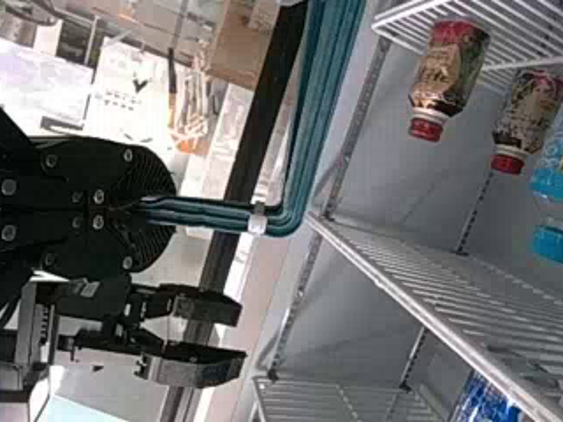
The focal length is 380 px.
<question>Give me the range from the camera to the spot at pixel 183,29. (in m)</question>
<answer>Approximately 0.588 meters.</answer>
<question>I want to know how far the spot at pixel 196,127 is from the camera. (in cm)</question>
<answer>Approximately 62.1 centimeters.</answer>
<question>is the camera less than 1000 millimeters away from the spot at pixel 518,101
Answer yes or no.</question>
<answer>Yes.</answer>
